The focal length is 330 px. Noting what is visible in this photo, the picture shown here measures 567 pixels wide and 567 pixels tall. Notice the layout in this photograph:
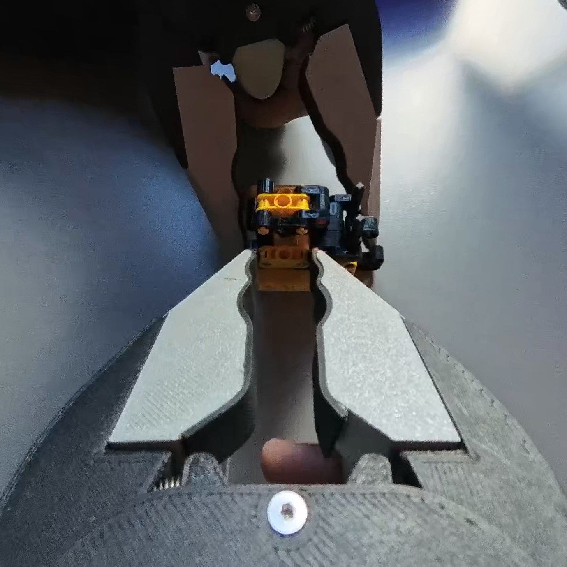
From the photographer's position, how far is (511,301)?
0.179m

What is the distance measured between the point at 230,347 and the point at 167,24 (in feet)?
0.457

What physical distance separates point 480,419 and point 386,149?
0.673ft

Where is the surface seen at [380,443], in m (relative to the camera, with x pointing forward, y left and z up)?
(0.064, -0.019, -0.031)

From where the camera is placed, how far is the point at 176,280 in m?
0.187

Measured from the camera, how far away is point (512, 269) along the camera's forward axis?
0.188 meters

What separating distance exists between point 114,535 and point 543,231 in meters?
0.245

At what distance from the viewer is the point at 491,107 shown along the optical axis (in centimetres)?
24.7

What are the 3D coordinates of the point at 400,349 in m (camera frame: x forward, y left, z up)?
(0.085, -0.030, -0.017)

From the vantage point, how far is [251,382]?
76 mm

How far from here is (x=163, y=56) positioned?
0.141 m

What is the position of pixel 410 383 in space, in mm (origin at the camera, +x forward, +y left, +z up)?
(76, -29, -23)

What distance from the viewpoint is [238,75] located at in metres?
0.174

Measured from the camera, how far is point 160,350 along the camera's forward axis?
0.084 metres

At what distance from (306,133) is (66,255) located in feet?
0.575

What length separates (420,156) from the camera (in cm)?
22.7

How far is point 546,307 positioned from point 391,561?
0.185 meters
